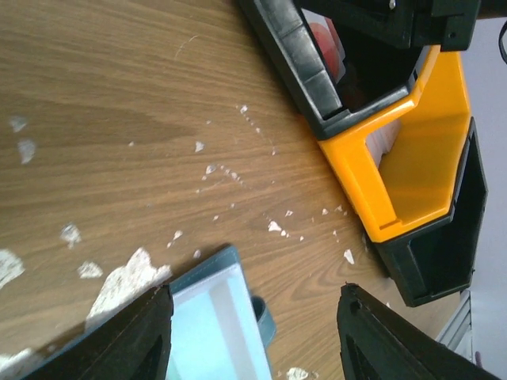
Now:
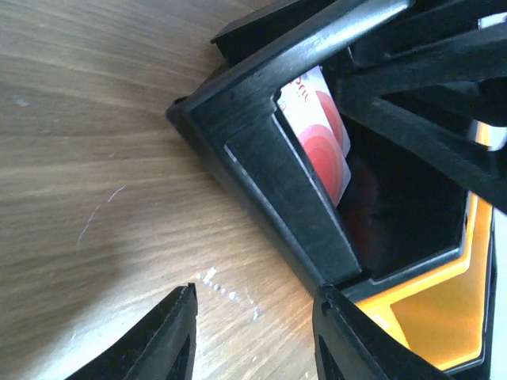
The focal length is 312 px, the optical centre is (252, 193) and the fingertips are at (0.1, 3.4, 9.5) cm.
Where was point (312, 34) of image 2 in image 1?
out of view
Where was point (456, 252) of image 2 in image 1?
[405, 91]
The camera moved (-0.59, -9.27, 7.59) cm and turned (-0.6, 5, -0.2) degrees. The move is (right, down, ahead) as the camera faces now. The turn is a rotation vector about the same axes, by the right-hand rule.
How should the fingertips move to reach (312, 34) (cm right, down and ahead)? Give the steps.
In image 1: out of view, so can't triangulate
Depth ≈ 8.6 cm
Right of the camera = (x − centre x) × depth / focal length = (312 − 252) × 8.6 / 312 = 1.7 cm
Down from the camera = (y − centre y) × depth / focal length = (34 − 193) × 8.6 / 312 = -4.4 cm
Offset = (right, down, depth) − fingertips = (1.7, -4.4, 8.6) − (0.1, 3.4, 9.5) = (1.6, -7.8, -0.9) cm
If I closed now, would that point be between the fingertips? no
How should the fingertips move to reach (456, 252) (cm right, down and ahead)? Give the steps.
In image 1: (405, 91)
Lens distortion: small
Corrected for the turn = (405, 91) rotated by (0.6, -5, 0.2) degrees = (373, 92)
Parallax in y = 92 − 252 = -160 px
Pixels from centre = 92 − 193 = -101 px
Depth = (focal length × move down − pixels from centre × move ahead) / parallax = (312 × (-9.27) − (-101) × 7.59) / (-160) = (-2892.24 − (-766.59)) / (-160) = -2125.65 / (-160) = 13.3 cm
Right of the camera ≈ 8.9 cm
Down from the camera ≈ 2.6 cm
Offset = (right, down, depth) − fingertips = (8.9, 2.6, 13.3) − (0.1, 3.4, 9.5) = (8.8, -0.8, 3.8) cm
If I closed now, would that point be between the fingertips? no
